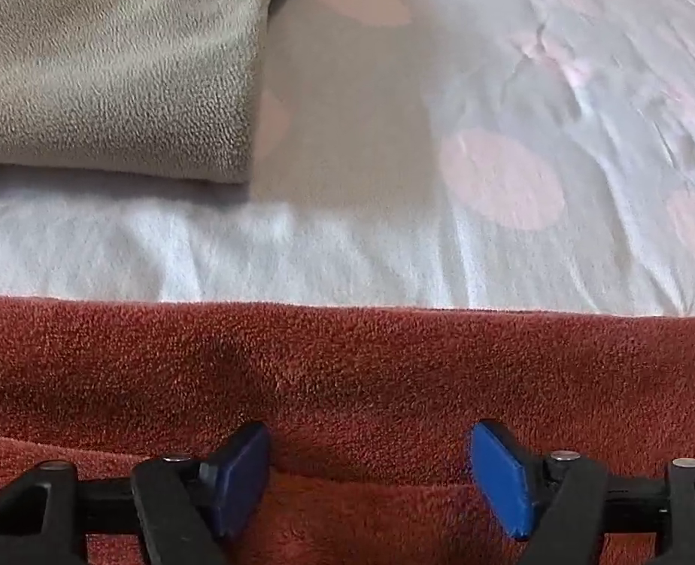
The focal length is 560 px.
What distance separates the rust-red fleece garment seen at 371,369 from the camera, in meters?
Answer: 0.167
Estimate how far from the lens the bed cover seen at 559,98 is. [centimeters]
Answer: 35.5
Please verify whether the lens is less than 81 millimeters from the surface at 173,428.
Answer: No
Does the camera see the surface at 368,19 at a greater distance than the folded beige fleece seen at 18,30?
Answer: Yes
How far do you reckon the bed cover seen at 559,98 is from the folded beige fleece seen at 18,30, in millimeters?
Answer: 335
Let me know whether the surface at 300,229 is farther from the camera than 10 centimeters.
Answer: Yes
